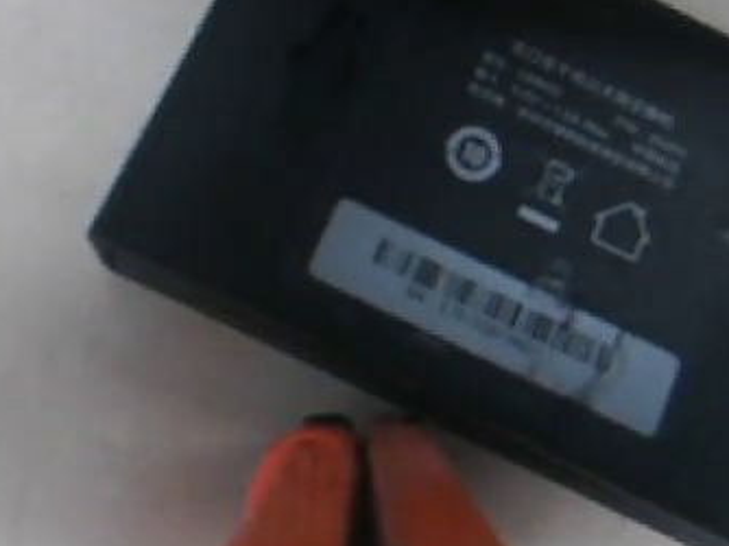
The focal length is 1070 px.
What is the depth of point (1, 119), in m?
0.13
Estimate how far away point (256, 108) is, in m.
0.11
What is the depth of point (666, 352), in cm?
11.5
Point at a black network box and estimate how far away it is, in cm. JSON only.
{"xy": [435, 158], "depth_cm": 11.6}
